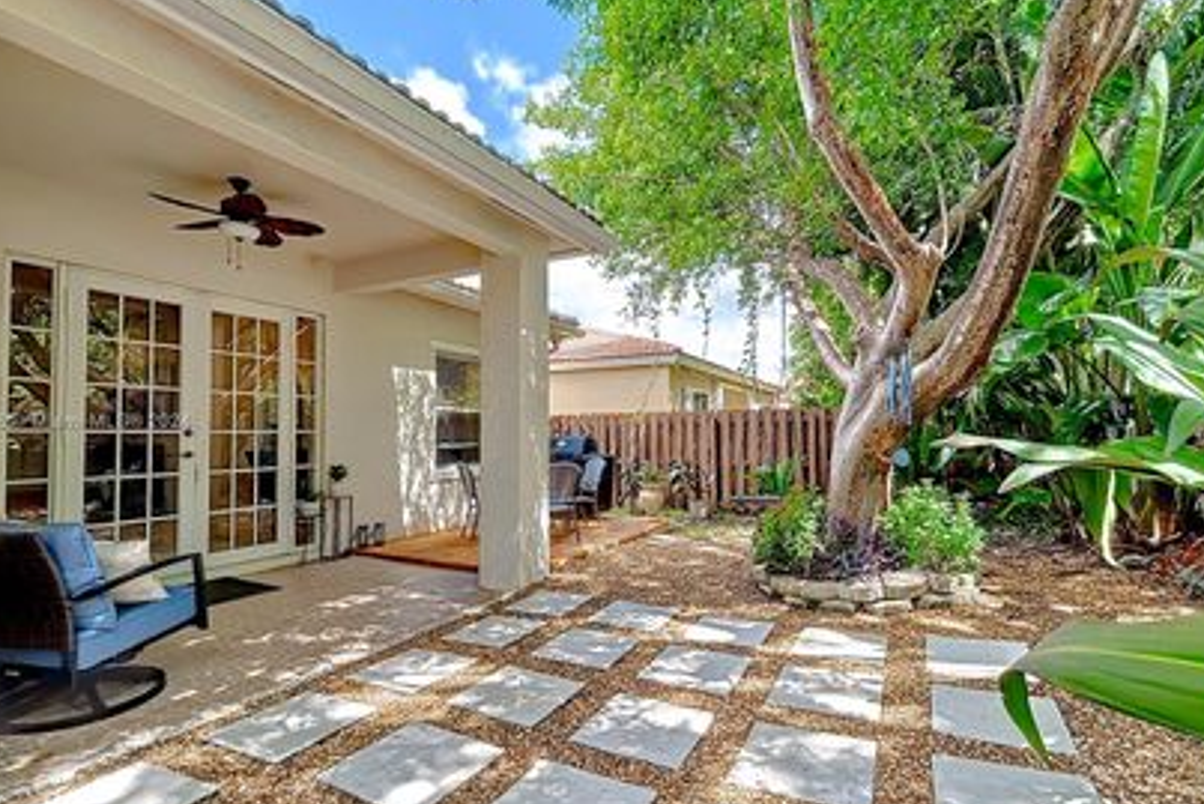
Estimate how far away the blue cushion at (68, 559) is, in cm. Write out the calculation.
Edge pixels: (60, 523), (92, 593)
Real size ≈ 35.2 cm
Size in the image = √((92 - 60)² + (593 - 523)²) = 77 px
Focal length ≈ 620 px
Distance = focal length × real size / size in the image = 620 × 35.2 / 77 = 283.4 cm
